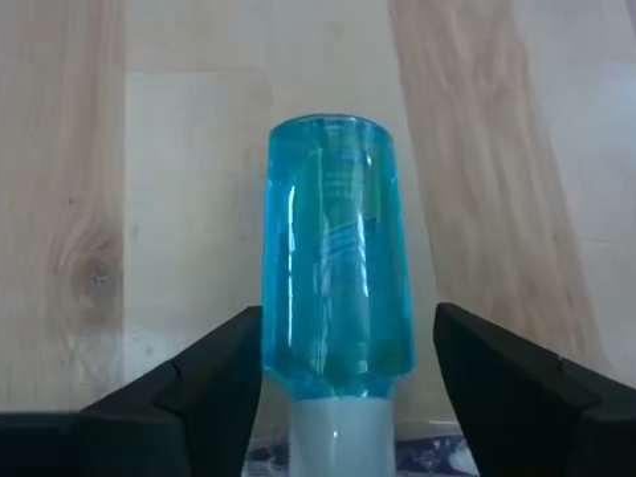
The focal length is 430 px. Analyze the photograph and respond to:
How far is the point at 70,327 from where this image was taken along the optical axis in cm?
11.1

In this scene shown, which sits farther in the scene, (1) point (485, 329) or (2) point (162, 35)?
(2) point (162, 35)

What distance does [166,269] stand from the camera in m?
0.12

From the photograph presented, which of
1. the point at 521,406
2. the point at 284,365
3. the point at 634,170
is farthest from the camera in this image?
the point at 634,170

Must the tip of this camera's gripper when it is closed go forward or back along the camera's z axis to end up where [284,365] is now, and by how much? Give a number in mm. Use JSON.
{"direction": "back", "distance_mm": 19}

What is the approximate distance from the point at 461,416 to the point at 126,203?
0.336 ft

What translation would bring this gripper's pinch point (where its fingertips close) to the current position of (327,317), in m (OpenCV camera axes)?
(-0.007, -0.003, -0.018)

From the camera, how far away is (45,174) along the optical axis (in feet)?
0.40

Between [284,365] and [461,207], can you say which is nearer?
[284,365]

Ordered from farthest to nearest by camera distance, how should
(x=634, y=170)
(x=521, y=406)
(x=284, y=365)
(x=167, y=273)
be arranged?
(x=634, y=170) > (x=167, y=273) > (x=284, y=365) > (x=521, y=406)

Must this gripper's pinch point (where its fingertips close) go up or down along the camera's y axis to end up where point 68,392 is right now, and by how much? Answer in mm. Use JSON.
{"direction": "down", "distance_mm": 19}

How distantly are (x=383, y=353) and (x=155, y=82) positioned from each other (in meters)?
0.10

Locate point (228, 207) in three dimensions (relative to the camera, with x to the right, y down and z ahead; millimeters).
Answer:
(-26, -9, 124)

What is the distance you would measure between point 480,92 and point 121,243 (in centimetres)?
12.2

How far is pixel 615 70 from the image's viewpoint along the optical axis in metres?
0.15

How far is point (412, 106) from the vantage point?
13.9 centimetres

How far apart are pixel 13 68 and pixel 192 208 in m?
0.07

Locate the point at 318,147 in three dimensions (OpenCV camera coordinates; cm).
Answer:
(0.0, -2.2, 10.6)

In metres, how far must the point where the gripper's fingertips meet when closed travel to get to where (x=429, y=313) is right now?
0.03

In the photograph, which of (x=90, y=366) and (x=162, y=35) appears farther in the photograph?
(x=162, y=35)

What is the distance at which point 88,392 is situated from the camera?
0.11 m

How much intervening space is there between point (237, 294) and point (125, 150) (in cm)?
5.5

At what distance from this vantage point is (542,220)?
0.13 metres

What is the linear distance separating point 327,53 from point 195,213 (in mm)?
68

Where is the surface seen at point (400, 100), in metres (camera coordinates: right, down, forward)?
(0.027, -0.045, 0.139)

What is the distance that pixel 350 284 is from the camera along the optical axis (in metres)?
0.09

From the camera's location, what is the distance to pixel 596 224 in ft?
0.44
